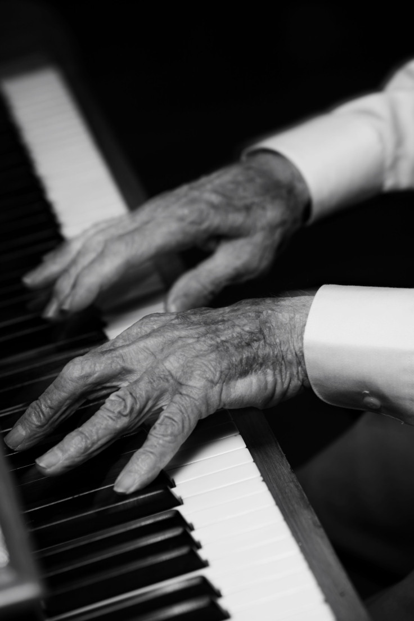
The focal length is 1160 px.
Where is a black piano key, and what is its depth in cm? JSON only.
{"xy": [124, 579], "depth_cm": 61.4}
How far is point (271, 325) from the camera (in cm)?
72.3
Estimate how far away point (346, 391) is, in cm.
72.3
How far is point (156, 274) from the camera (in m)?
0.820
